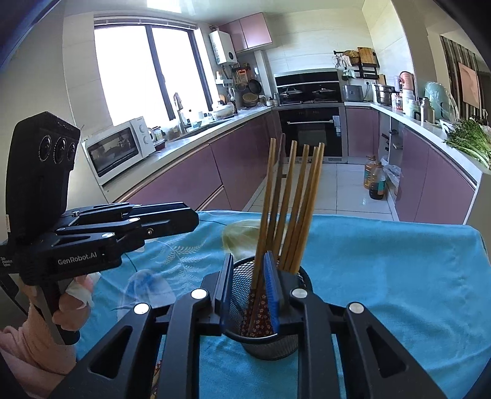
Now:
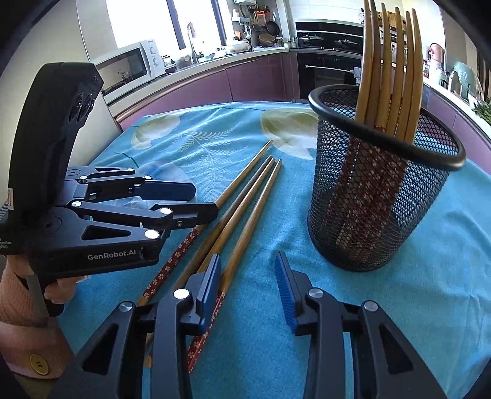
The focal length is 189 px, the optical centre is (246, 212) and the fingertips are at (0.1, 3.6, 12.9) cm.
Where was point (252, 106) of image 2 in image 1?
[218, 219]
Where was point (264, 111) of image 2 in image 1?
[225, 226]
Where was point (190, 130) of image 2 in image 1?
[172, 242]
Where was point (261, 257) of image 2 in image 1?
[210, 349]
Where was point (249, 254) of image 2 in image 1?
[204, 347]
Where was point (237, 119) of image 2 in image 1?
[205, 234]
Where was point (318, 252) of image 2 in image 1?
[242, 347]
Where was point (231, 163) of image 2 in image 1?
[199, 280]
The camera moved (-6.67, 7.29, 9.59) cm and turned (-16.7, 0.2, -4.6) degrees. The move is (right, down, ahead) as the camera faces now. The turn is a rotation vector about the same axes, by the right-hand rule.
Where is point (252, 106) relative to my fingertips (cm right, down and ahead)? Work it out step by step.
In image 1: (218, 219)
Lens distortion: too large to triangulate
Depth ≈ 27.8 cm
Right of the camera ≈ 1.0 cm
Down from the camera ≈ -17.5 cm
From the fingertips = (right, down, depth) − fingertips = (1.0, -17.5, 27.8) − (0.1, 3.6, 12.9) = (0.9, -21.1, 14.9) cm
Between the fingers? no
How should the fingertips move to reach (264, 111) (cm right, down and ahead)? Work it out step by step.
In image 1: (225, 226)
Lens distortion: too large to triangulate
Depth ≈ 26.1 cm
Right of the camera ≈ 2.7 cm
Down from the camera ≈ -15.6 cm
From the fingertips = (right, down, depth) − fingertips = (2.7, -15.6, 26.1) − (0.1, 3.6, 12.9) = (2.6, -19.2, 13.2) cm
Between the fingers? no
